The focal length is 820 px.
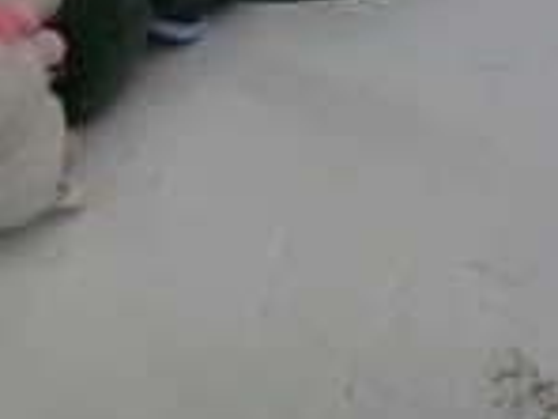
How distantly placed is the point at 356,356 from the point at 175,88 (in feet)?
0.351

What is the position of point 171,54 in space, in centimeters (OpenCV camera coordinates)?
(-3.4, -4.8, 25.5)

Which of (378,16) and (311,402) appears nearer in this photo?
(311,402)

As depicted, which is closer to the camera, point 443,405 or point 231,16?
point 443,405

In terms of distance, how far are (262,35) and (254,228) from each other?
8.1 cm

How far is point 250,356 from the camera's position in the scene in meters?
0.176

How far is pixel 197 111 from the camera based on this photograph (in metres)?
0.236

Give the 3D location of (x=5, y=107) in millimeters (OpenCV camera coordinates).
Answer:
(-59, -22, 173)

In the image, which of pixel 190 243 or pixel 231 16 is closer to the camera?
pixel 190 243

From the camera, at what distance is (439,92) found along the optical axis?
0.758ft

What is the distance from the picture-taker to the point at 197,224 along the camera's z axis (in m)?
0.204

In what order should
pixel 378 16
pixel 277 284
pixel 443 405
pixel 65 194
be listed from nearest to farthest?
pixel 443 405 < pixel 277 284 < pixel 65 194 < pixel 378 16

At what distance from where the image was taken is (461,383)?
168 mm

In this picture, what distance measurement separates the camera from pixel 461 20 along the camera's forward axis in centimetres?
25.3

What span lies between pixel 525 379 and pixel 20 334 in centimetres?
11.0

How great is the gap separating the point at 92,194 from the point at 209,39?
0.073 meters

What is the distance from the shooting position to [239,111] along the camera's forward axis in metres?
0.234

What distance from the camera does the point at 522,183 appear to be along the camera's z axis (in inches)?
8.07

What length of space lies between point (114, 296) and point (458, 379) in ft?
0.259

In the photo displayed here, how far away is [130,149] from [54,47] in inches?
1.47

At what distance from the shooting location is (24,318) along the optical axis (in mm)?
188

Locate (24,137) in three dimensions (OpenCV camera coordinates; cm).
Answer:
(-5.8, -1.6, 18.3)

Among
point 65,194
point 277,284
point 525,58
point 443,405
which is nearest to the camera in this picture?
point 443,405
